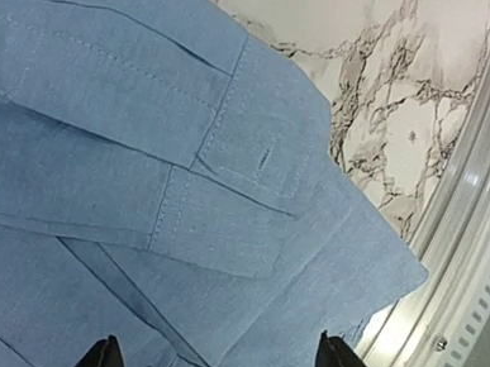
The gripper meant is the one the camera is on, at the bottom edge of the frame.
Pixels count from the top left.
How far are the fingers' ends from the cuff at (233, 206)?
9.2 cm.

